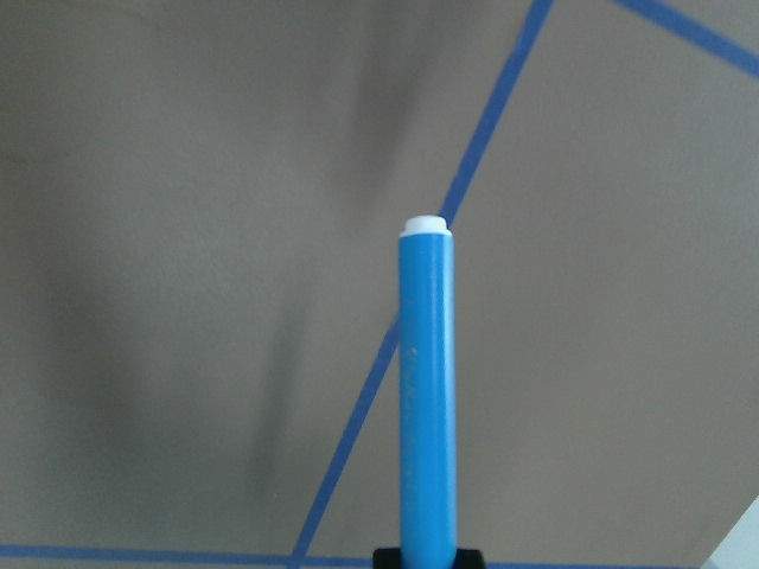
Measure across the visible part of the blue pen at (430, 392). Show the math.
Actual size ~ 1.4 cm
Opposite edges: (400, 392), (453, 392)
Apparent size = 453 - 400 = 53 px
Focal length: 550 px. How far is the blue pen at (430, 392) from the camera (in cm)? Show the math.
Distance = focal length * actual size / apparent size = 550 * 1.4 / 53 = 14.5 cm
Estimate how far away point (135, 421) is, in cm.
30.0
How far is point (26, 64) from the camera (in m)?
0.217
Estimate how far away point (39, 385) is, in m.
0.278
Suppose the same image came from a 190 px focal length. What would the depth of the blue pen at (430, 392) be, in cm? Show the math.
Distance = focal length * actual size / apparent size = 190 * 1.4 / 53 = 5.0 cm
